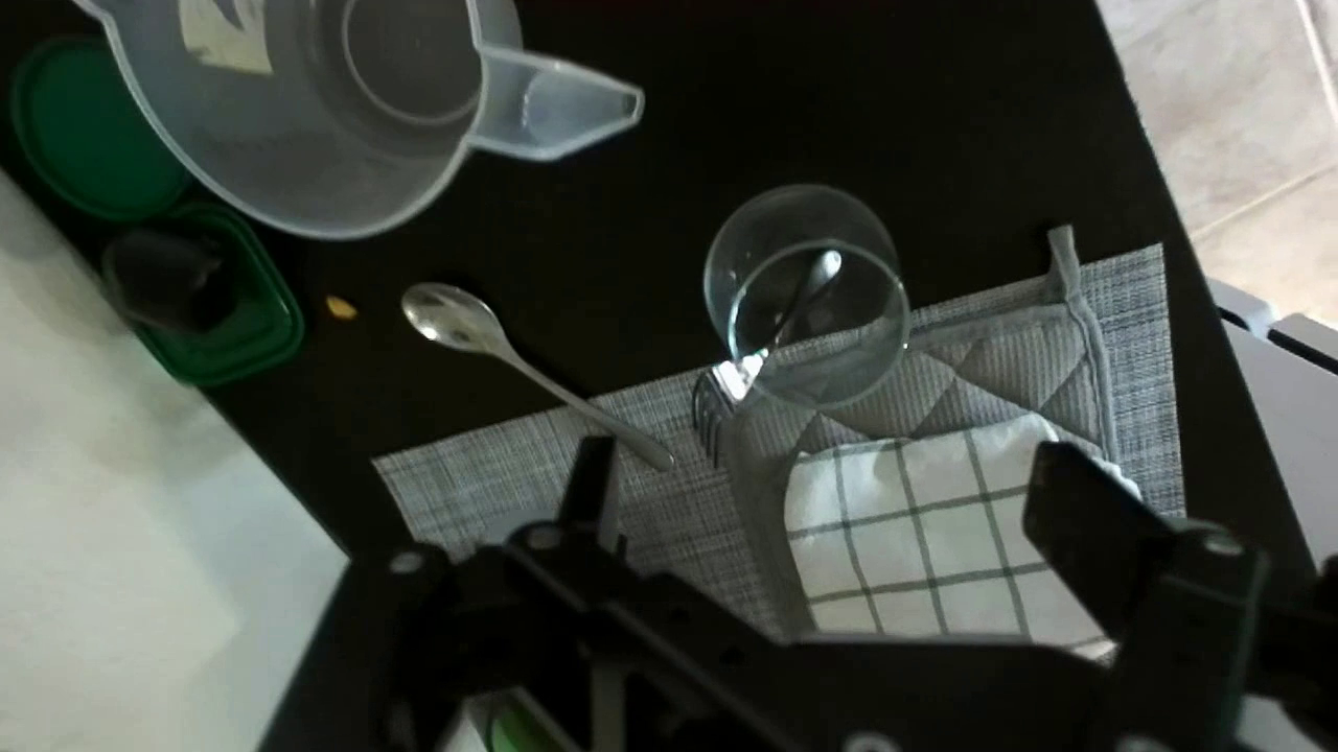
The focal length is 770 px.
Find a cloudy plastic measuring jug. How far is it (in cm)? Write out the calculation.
Pixel: (303, 167)
Edge pixels: (147, 120), (638, 120)
Size in pixels = 638 - 147 = 491 px
True size: about 18.6 cm
Distance = focal length * true size / size in pixels = 770 * 18.6 / 491 = 29.2 cm
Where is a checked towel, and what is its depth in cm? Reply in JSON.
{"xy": [920, 534], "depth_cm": 39.2}
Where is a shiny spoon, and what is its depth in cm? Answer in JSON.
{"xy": [469, 327], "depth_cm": 40.8}
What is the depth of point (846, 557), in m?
0.402
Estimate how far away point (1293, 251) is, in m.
1.078
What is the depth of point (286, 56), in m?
0.341
